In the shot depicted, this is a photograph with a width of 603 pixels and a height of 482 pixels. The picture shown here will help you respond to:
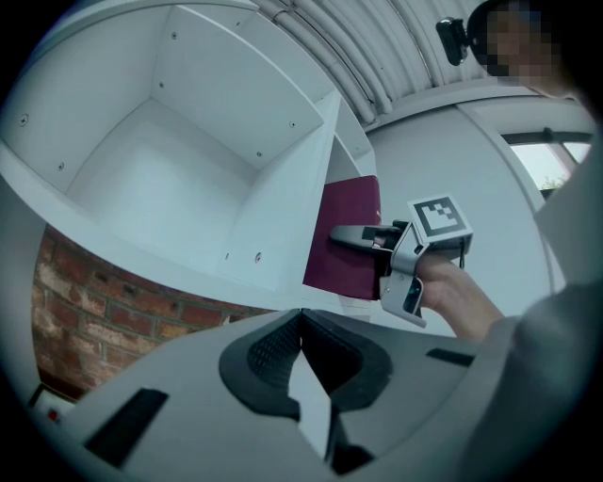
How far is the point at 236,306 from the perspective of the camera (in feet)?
1.215

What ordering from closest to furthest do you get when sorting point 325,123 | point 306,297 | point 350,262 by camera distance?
point 306,297 < point 350,262 < point 325,123

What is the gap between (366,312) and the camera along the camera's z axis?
0.930 feet

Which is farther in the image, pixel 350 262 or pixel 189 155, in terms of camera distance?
pixel 189 155

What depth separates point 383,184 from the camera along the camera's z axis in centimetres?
81.8

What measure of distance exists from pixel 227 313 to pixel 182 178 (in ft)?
1.200

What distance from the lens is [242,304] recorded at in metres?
0.098

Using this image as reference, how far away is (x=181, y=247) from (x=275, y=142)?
314mm

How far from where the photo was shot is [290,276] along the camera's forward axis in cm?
13.8

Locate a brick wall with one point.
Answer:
(105,311)

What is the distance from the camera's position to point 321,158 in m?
0.202

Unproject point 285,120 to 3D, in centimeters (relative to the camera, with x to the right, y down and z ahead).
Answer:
(-3.1, -24.4, 23.7)

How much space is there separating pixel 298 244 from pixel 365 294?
0.117 meters

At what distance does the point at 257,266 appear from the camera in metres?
0.170

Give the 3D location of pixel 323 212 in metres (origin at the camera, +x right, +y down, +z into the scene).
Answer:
(0.043, -0.054, 0.267)

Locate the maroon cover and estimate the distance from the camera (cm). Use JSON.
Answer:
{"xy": [345, 269], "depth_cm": 20.5}

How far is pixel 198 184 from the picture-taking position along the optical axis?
27.4 cm

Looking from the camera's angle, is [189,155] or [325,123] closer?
[325,123]

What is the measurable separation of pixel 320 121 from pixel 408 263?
28.4 cm
